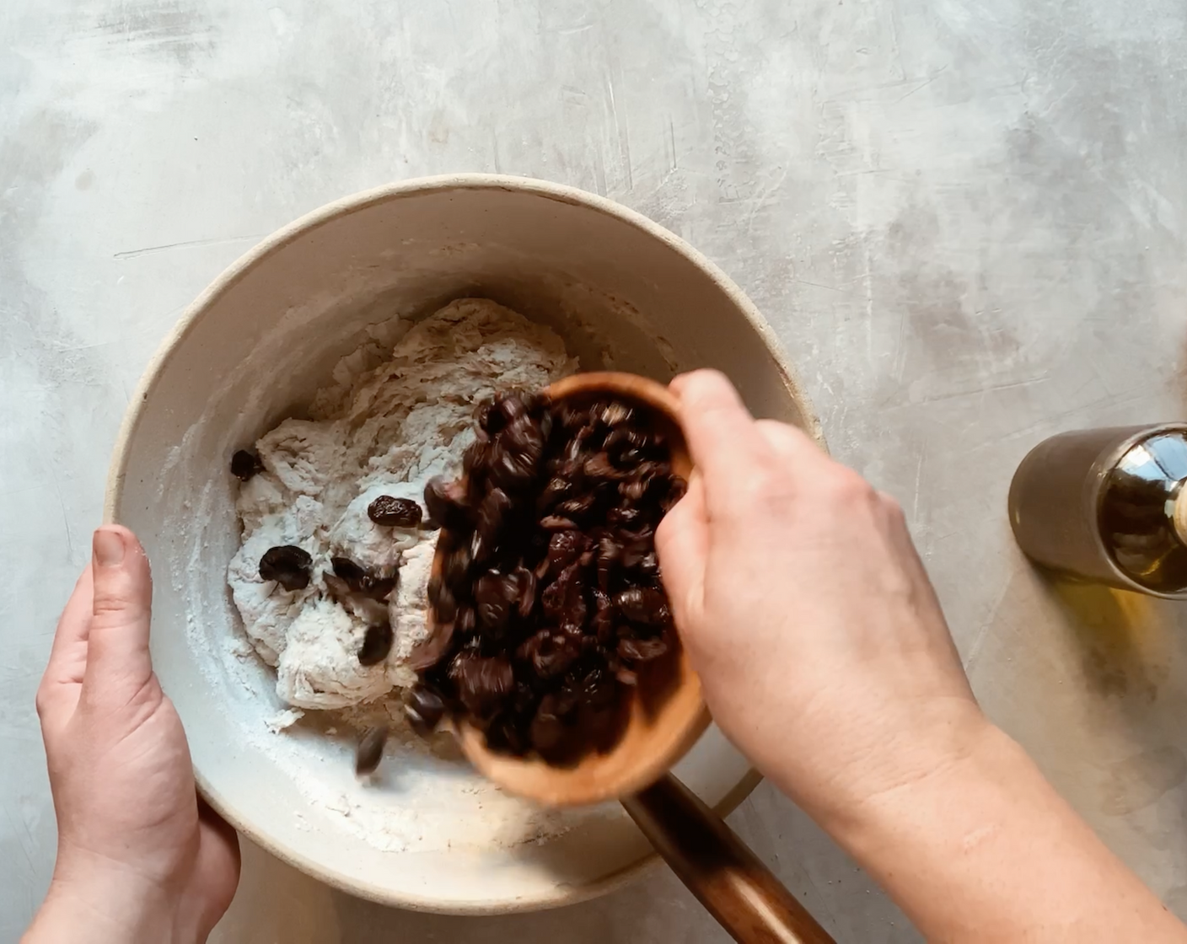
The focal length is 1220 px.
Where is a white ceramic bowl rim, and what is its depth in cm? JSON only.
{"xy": [346, 209], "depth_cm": 42.1}
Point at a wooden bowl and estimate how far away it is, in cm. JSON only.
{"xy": [643, 721], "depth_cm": 43.9}
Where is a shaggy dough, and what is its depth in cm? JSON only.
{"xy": [360, 469], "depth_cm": 51.9}
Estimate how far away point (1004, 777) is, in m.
0.336
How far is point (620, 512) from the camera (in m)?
0.438
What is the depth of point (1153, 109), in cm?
57.7
